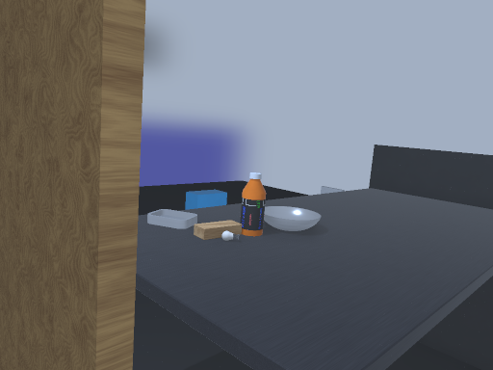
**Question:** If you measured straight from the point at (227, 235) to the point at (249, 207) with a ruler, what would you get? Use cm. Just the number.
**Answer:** 10

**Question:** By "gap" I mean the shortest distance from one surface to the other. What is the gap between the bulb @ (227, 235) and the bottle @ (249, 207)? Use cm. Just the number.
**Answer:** 5

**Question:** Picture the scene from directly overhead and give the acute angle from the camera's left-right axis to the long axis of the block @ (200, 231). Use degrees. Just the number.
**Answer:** 39

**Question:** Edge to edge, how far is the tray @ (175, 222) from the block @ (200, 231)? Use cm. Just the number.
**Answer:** 6

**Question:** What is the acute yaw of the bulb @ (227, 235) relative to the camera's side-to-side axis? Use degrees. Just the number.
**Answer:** 0

